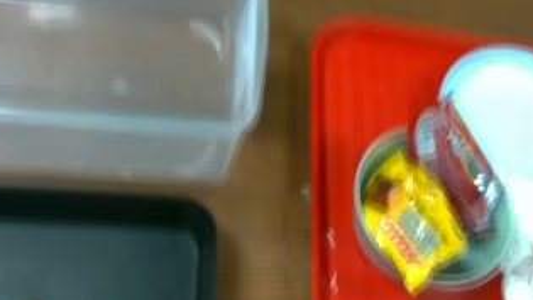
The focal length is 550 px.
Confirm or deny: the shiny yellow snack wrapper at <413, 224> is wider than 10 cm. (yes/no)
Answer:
No.
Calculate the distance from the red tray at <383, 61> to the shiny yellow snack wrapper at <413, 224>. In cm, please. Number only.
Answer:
20.1
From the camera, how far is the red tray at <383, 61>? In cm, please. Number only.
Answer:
51.8
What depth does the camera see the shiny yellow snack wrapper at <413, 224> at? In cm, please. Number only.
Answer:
36.5
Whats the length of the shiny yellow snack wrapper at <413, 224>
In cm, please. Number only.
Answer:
8.1
